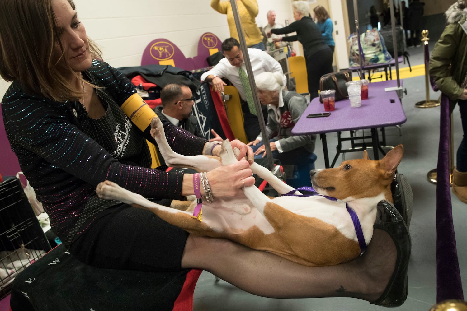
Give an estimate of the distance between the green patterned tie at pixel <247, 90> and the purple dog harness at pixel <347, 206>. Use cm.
~204.8 centimeters.
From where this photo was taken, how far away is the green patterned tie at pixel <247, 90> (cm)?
~320.3 centimeters.
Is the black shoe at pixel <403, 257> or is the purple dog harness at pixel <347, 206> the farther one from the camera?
The purple dog harness.
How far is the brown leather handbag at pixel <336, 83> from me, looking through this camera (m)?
~2.847 meters.
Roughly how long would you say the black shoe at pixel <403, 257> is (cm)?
~26.4 centimeters.
